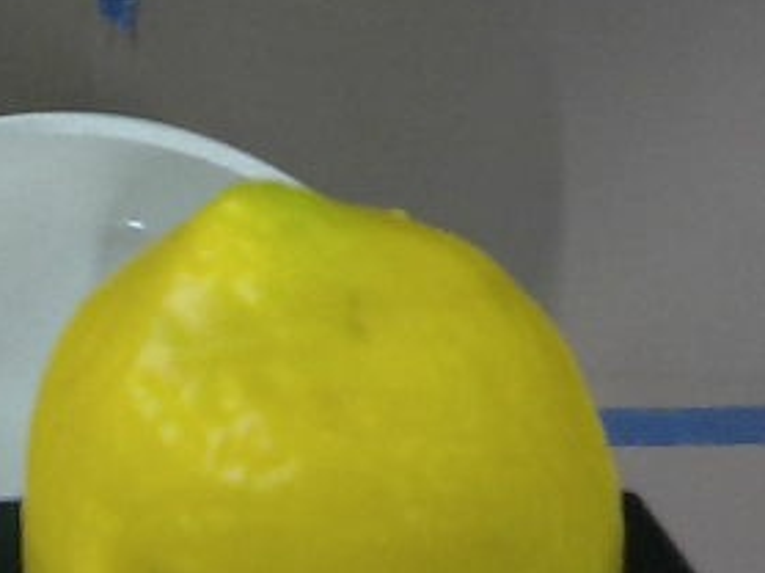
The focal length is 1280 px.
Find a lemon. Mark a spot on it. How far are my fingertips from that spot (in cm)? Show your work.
Where the fingertips would meet: at (307, 561), depth: about 16.0 cm
Lemon: at (326, 494), depth: about 13.4 cm
Ahead = object depth - fingertip depth = 13.4 - 16.0 = -2.6 cm
Right of the fingertips: about 0.0 cm
Down from the fingertips: about -1.6 cm
Total distance = sqrt(ahead^2 + right^2 + down^2) = sqrt((-2.6)^2 + 0.0^2 + (-1.6)^2) = 3.1 cm
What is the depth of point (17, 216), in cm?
28.1
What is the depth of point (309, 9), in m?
0.29
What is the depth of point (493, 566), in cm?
13.5
